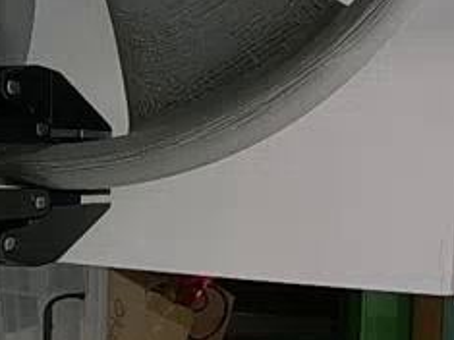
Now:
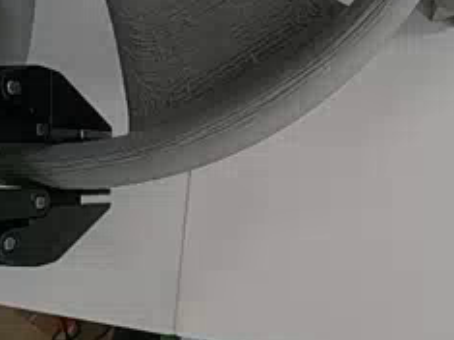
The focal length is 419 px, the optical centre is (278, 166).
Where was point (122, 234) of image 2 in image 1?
[393, 202]
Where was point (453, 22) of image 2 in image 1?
out of view
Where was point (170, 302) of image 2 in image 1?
[448, 264]
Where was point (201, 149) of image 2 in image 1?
moved
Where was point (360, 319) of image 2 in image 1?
out of view
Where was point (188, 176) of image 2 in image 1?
out of view
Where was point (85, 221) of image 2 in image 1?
on the gripper
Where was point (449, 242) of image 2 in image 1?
out of view
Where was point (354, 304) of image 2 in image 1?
out of view
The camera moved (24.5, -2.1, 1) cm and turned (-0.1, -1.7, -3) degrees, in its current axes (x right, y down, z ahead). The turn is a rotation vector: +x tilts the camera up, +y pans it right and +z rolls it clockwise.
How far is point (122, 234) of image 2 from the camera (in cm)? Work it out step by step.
In image 1: (393, 202)
Lens distortion: small
Corrected for the turn = (393, 202) rotated by (0.1, 1.7, 3) degrees = (404, 208)
Disparity in x = 404 - 122 = 282 px
Pixels from centre = 404 - 278 = 126 px
Depth = (focal length * move right - pixels from centre * move ahead) / disparity = (419 * 24.5 - 126 * 1) / 282 = (10265.5 - 126) / 282 = 10139.5 / 282 = 36.0 cm
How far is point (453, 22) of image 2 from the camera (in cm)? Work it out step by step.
In image 1: out of view, so can't triangulate
Depth by eye: about 32.1 cm
